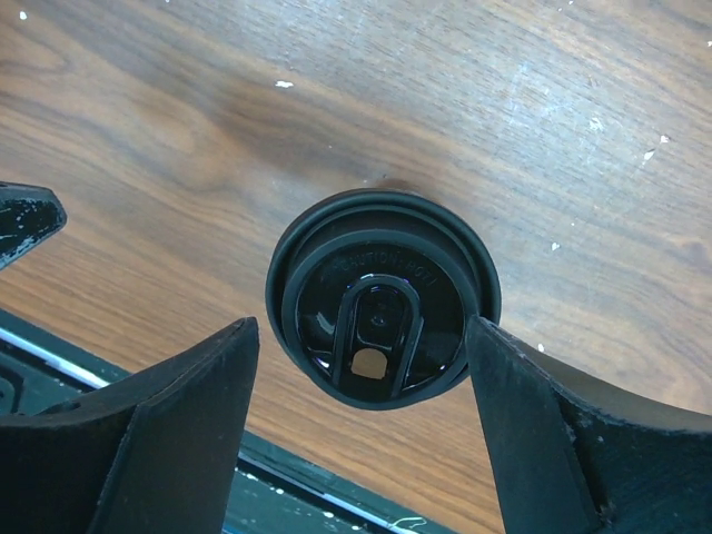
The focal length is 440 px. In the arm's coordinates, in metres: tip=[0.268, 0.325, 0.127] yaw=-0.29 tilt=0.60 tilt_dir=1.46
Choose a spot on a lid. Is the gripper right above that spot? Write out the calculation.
Lid: pixel (382, 315)
Where the gripper would land: (363, 317)
Error right in the picture ≈ 0.006 m
Error up in the picture ≈ 0.001 m
Picture right, in the arm's axes = (cos(yaw), sin(yaw)) = (cos(-0.29), sin(-0.29)) = (0.958, -0.286)
Picture up, in the arm's axes = (-sin(yaw), cos(yaw)) = (0.286, 0.958)
Move = error right · picture right + error up · picture up = 0.006 · (0.958, -0.286) + 0.001 · (0.286, 0.958) = (0.006, -0.001) m
Goal = tip + move = (0.268, 0.325) + (0.006, -0.001) = (0.274, 0.324) m
Distance to move = √(0.006² + (-0.001)²) = 0.006 m
Lined up (within 0.02 m)? 0.006 < 0.02, so yes
